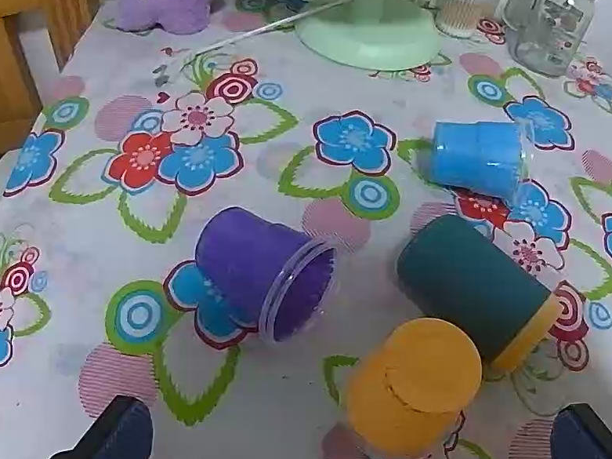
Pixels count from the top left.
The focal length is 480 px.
Question: If the blue cup seen at (484, 158) is dragged toward the purple cup seen at (271, 271), which side of the blue cup seen at (484, 158) trails, left or right?
Answer: right

Question: Suppose two copies of the blue cup seen at (484, 158) slid sideways at the same speed in opposite directions. Which way, right or left, is the one that exits the photo first going?
Answer: right

